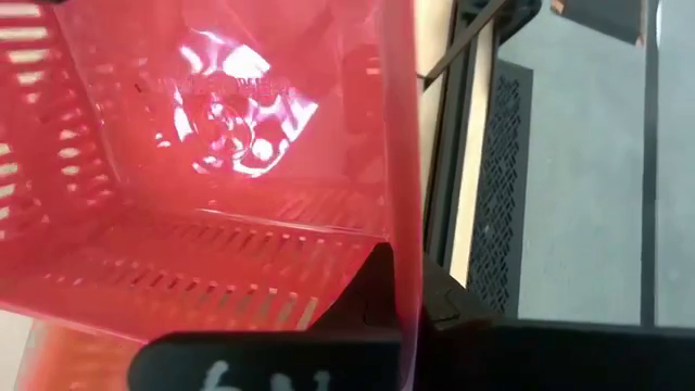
Camera-wise, the point at x=636, y=82 or the point at x=542, y=253, which is closer?
a) the point at x=636, y=82
b) the point at x=542, y=253
=> b
Depth reading at the point at x=374, y=290?
a) 0.07 meters
b) 0.04 meters
c) 0.01 meters
d) 0.02 meters
=> a
Find the depth of the point at x=440, y=61.
a) 0.32 meters
b) 1.47 meters
c) 0.15 meters
d) 0.68 meters
=> a
How much is the distance from the point at x=440, y=61 to the point at x=542, y=253?
a) 1.23 meters
b) 0.77 meters
c) 0.49 meters
d) 1.94 meters
=> a
Between the point at x=636, y=82 and the point at x=374, y=290, what's the distance?
a) 0.68 meters
b) 3.71 meters
c) 2.11 meters
d) 1.20 meters
=> c
The point at x=595, y=136 vs the point at x=535, y=291: is the first one nearer the camera?
a) Yes
b) No
=> b
I'd like the distance from the camera to the point at x=584, y=25.
a) 1.60 meters
b) 1.14 meters
=> a
